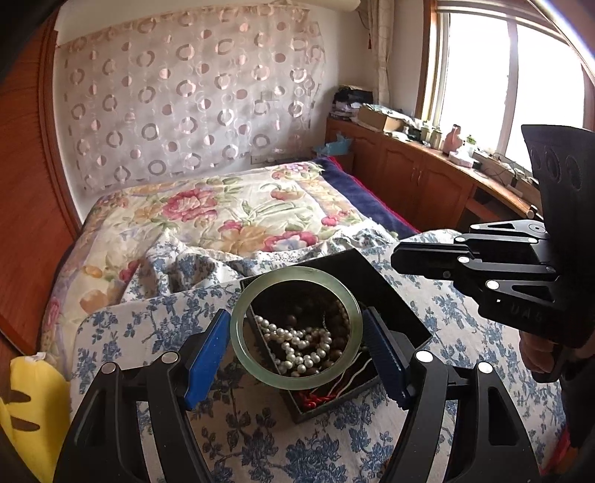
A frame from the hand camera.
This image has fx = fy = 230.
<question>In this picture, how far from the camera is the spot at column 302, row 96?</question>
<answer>167.7 centimetres.</answer>
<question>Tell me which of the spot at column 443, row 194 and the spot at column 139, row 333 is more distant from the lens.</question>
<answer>The spot at column 443, row 194.</answer>
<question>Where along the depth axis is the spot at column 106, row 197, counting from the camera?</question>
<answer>90.4 centimetres.</answer>
